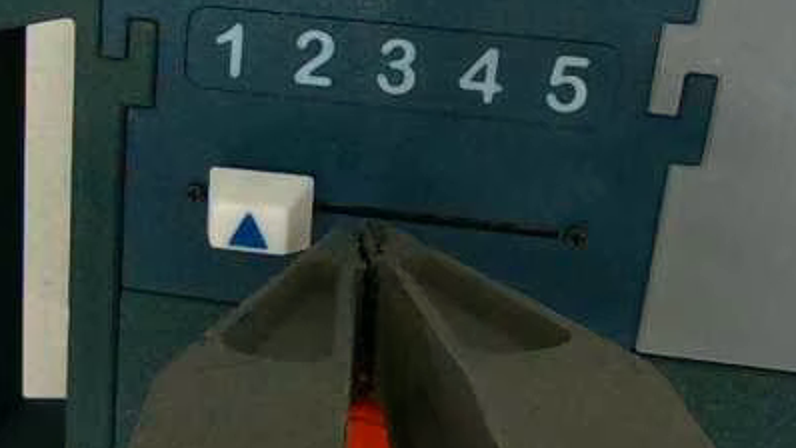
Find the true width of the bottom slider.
19mm
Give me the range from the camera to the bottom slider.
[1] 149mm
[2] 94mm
1
